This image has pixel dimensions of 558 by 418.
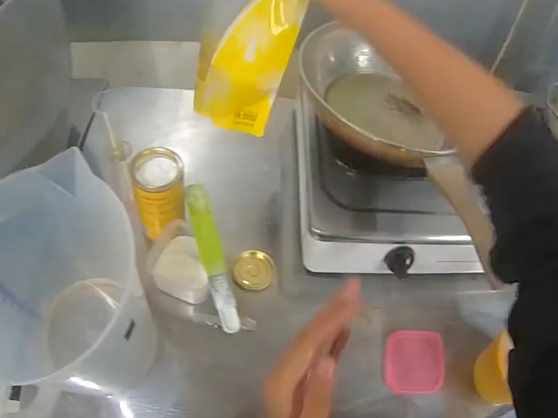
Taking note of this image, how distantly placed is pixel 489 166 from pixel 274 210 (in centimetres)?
57.4

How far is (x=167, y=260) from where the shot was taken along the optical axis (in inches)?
20.80

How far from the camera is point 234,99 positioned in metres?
0.41

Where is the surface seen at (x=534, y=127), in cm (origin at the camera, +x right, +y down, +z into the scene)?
(15.1, -4.5, 19.8)

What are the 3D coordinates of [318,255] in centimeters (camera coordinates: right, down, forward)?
(5.6, 6.6, 56.8)

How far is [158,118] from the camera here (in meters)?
0.90

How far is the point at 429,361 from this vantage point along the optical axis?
0.56m

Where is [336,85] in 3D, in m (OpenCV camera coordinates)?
(0.095, -0.198, 0.625)

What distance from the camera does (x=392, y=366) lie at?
0.55m

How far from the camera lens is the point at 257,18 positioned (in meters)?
0.37

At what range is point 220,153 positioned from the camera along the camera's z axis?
904 mm

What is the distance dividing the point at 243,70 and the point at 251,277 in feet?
1.07

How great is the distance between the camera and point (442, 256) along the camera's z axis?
59.9cm

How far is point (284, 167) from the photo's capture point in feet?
2.65
